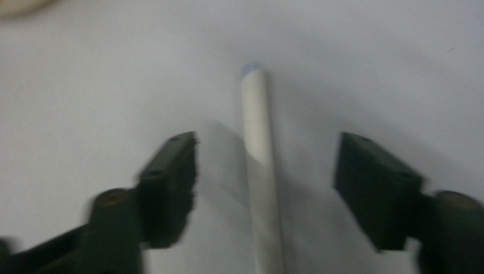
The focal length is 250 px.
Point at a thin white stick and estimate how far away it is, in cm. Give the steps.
Location: (259, 159)
Opposite edges: (248, 172), (274, 170)
Size in the image = √((274 - 248)² + (172 - 170)²) = 26 px
Physical size ≈ 1.3 cm
Distance from the camera = focal length × physical size / size in the image = 250 × 1.3 / 26 = 12.5 cm
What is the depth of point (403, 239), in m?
0.068
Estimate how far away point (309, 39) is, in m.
0.132
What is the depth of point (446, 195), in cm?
6.2
